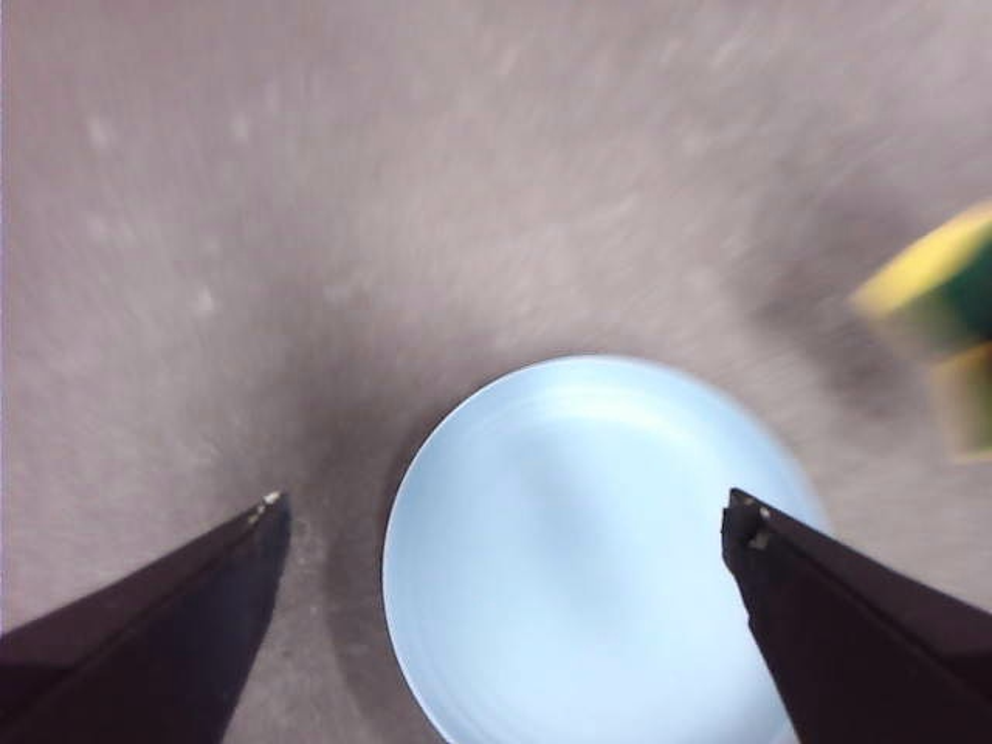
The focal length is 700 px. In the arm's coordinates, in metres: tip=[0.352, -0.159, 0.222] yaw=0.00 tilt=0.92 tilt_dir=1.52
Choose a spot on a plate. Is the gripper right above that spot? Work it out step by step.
Plate: at (563, 600)
Where the gripper would land: (480, 684)
Error right in the image ≈ 0.037 m
Error up in the image ≈ 0.034 m
Image right, in the arm's axes = (cos(yaw), sin(yaw)) = (cos(0.00), sin(0.00)) = (1.000, 0.000)
Image up, in the arm's axes = (-sin(yaw), cos(yaw)) = (0.000, 1.000)
Move = error right × image right + error up × image up = 0.037 × (1.000, 0.000) + 0.034 × (0.000, 1.000) = (0.037, 0.034) m
New position = tip + move = (0.352, -0.159) + (0.037, 0.034) = (0.389, -0.125) m
Length of the move = √(0.037² + 0.034²) = 0.050 m
Lined up (within 0.02 m)? 0.050 ≥ 0.02, so no
